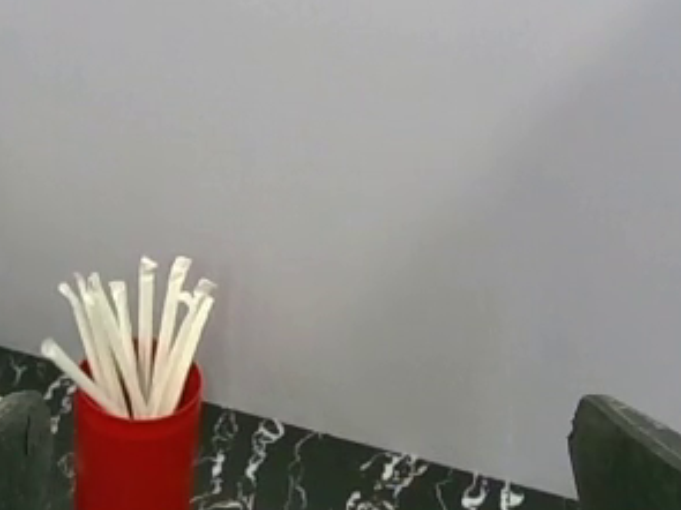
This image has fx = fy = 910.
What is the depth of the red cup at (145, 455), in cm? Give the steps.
Physical size ≈ 10.1 cm
Opposite edges: (75, 455), (195, 455)
Size in pixels = 195 − 75 = 120 px
Depth = focal length × physical size / size in pixels = 910 × 10.1 / 120 = 76.6 cm
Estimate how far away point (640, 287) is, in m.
0.792
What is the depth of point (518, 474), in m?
0.940
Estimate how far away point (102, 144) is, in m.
0.820
